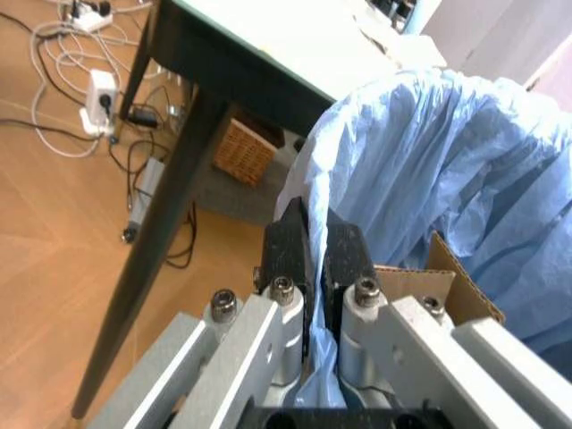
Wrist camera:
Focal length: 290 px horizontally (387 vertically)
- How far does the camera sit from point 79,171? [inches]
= 36.1
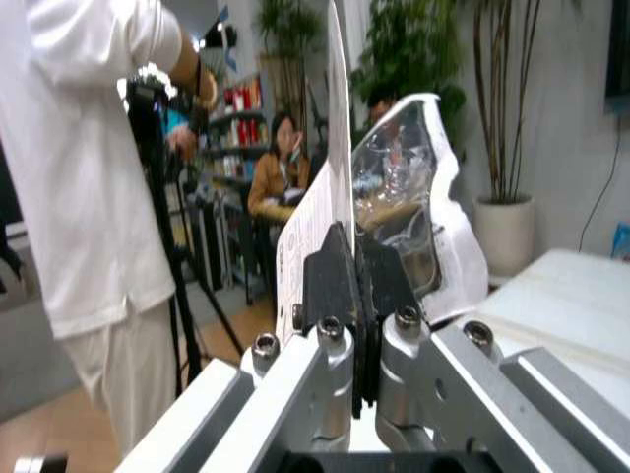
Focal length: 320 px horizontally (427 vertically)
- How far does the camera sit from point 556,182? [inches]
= 87.1
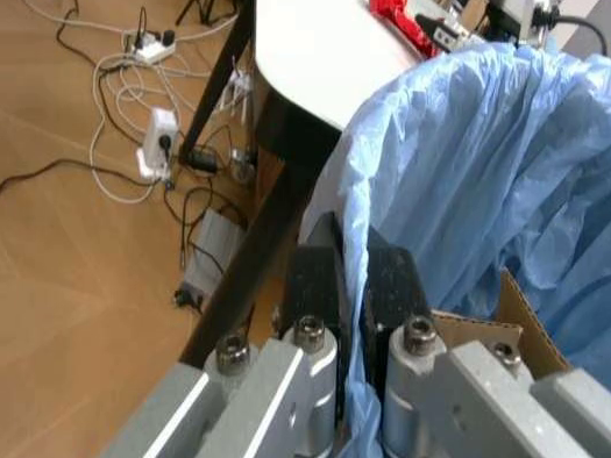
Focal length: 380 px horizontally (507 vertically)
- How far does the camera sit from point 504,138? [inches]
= 7.2
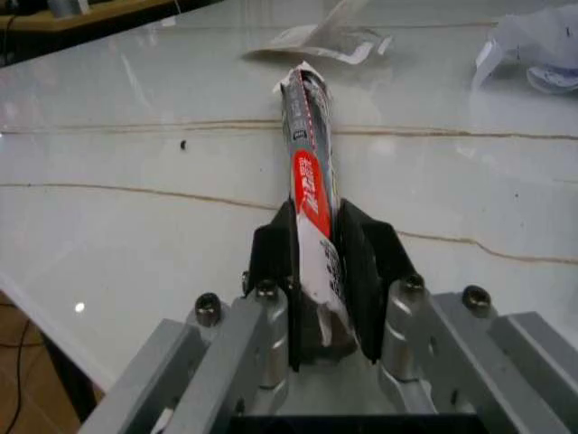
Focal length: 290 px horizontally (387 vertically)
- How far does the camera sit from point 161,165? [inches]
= 7.7
